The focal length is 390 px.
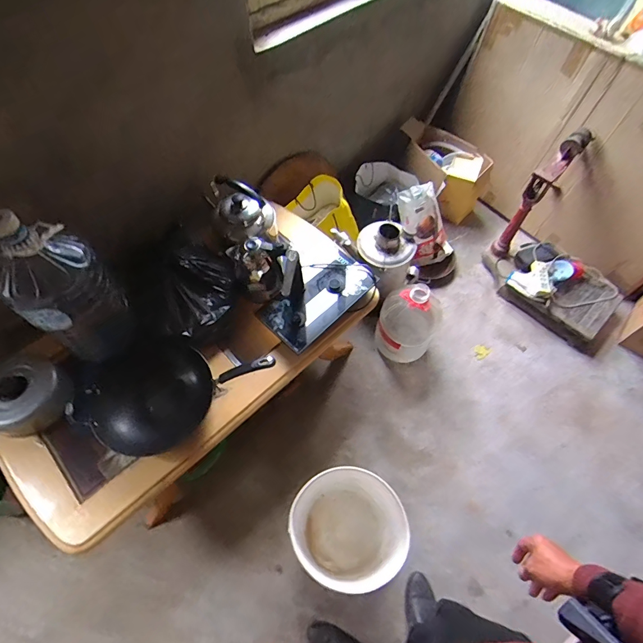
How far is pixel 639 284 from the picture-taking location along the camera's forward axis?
6.200 feet

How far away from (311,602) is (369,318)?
1.01 meters

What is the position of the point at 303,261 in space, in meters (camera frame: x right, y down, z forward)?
(-0.065, -0.216, 1.420)

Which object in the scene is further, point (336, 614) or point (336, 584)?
point (336, 614)

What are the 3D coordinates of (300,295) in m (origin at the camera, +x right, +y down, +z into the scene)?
(-0.064, -0.081, 1.202)

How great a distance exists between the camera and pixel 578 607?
0.52m

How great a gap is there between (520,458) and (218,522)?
3.618 ft

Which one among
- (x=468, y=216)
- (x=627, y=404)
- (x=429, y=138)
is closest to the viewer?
(x=627, y=404)

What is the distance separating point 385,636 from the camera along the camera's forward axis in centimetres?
120.5

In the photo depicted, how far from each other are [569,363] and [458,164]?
967mm

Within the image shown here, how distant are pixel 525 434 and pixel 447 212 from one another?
112.0 centimetres

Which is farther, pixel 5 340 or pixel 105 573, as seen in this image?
pixel 105 573

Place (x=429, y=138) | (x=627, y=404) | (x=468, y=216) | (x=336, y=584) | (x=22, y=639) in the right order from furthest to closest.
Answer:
1. (x=468, y=216)
2. (x=429, y=138)
3. (x=627, y=404)
4. (x=22, y=639)
5. (x=336, y=584)

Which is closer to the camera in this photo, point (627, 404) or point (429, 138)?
point (627, 404)

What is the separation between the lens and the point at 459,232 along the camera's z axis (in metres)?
2.02

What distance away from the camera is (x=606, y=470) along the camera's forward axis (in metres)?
1.43

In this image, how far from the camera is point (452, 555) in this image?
4.187 ft

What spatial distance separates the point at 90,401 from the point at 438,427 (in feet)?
3.86

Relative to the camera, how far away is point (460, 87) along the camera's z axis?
1.98 m

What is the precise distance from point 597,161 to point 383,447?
1.29 metres

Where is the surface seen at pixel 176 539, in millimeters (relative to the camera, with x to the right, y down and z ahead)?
(-478, 718, 1291)

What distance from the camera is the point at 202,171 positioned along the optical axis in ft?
4.73

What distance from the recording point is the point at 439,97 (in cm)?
203.8
